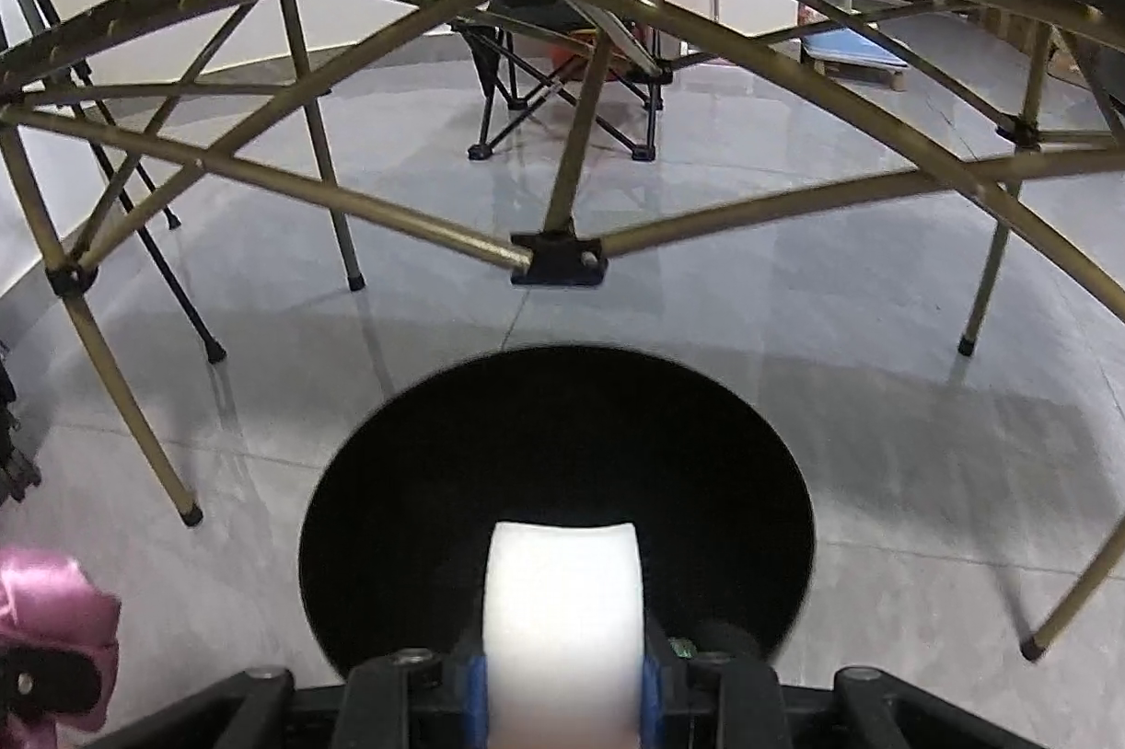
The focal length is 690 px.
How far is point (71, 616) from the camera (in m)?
0.163
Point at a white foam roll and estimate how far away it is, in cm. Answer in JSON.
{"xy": [562, 649], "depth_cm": 11.1}
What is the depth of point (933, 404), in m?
0.687
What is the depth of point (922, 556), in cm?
55.8
